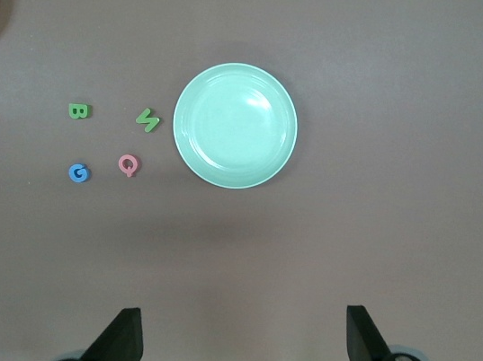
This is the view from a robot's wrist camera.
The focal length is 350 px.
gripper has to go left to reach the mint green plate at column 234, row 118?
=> Yes
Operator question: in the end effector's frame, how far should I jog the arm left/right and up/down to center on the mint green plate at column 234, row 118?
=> Left: 0.039 metres, then up: 0.124 metres
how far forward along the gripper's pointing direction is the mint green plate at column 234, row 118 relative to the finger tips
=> 0.426 metres
